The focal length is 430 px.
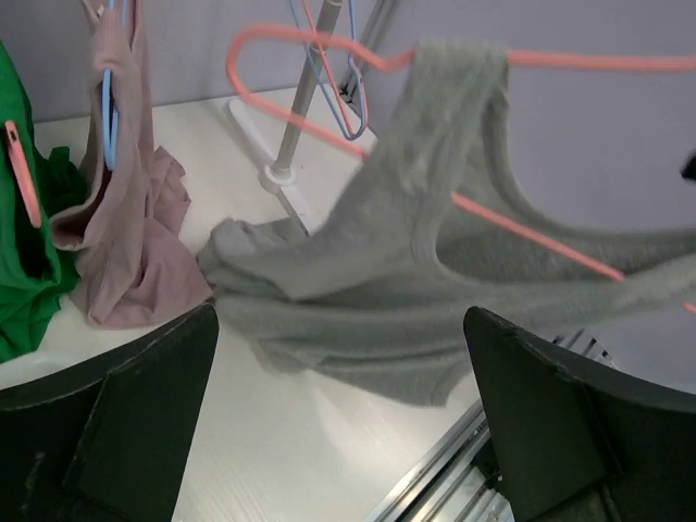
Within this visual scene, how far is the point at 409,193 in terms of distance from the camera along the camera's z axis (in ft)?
0.79

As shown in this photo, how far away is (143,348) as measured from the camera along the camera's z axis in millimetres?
104

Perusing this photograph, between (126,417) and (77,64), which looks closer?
(126,417)

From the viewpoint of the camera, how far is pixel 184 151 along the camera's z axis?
69.5 cm

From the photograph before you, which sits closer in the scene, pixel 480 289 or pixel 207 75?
pixel 480 289

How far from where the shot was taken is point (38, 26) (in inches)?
20.72

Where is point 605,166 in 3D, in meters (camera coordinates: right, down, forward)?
(0.428, -0.164, 0.703)

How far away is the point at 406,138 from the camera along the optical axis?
0.711 ft

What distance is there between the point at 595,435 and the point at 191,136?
759 millimetres

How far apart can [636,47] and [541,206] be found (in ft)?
0.94

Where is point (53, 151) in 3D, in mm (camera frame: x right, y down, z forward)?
(-401, -154, 569)

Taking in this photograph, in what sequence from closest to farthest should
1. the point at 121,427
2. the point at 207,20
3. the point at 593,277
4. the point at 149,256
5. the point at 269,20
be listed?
the point at 121,427 → the point at 593,277 → the point at 149,256 → the point at 207,20 → the point at 269,20

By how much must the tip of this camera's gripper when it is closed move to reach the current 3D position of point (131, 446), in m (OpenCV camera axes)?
(-0.046, 0.020, -0.058)

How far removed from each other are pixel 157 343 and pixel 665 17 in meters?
0.77

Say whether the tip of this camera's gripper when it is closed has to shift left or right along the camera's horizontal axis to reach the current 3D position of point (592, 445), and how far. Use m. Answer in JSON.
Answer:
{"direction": "right", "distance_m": 0.046}

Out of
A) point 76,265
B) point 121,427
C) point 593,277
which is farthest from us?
point 76,265

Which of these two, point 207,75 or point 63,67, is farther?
point 207,75

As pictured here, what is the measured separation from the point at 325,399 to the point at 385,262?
31.3 cm

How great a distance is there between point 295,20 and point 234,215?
38.3 centimetres

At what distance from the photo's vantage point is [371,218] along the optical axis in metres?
0.26

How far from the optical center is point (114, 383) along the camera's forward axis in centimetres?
8.5

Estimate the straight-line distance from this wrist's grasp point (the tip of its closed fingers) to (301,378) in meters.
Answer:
0.43

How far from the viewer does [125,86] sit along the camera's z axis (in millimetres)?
280

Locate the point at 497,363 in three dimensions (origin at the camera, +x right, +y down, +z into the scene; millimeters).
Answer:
(43, 29, 124)

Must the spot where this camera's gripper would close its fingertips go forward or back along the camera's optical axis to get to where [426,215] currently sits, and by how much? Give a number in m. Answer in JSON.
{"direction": "forward", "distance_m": 0.100}

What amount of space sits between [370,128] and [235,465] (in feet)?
2.47

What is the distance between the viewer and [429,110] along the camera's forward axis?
20.6cm
